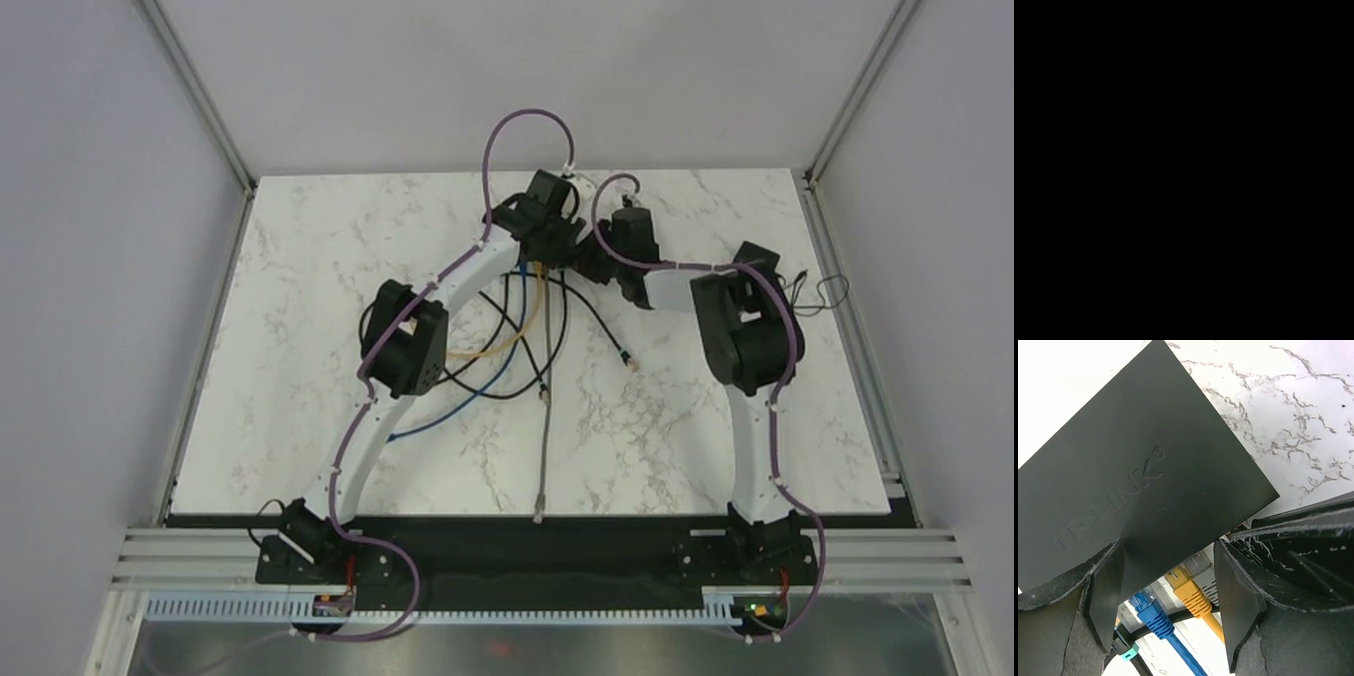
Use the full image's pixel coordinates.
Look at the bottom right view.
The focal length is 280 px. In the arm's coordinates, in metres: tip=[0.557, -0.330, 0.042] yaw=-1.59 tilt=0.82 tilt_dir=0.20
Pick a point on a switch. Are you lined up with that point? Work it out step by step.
Switch: pixel (1132, 473)
Where the gripper would land if lowered straight down: (1168, 543)
Gap right in the image ≈ -0.018 m
Gap up in the image ≈ 0.038 m
Image right, in the arm's axes = (cos(yaw), sin(yaw)) = (cos(-1.59), sin(-1.59)) = (-0.019, -1.000)
Image up, in the arm's axes = (-sin(yaw), cos(yaw)) = (1.000, -0.019)
Move = gap right · image right + gap up · image up = -0.018 · (-0.019, -1.000) + 0.038 · (1.000, -0.019) = (0.038, 0.017) m
New position = tip + move = (0.557, -0.330) + (0.038, 0.017) = (0.595, -0.313) m
Length of the move = √(0.038² + 0.017²) = 0.042 m
Lined up (within 0.02 m)? 0.042 ≥ 0.02, so no
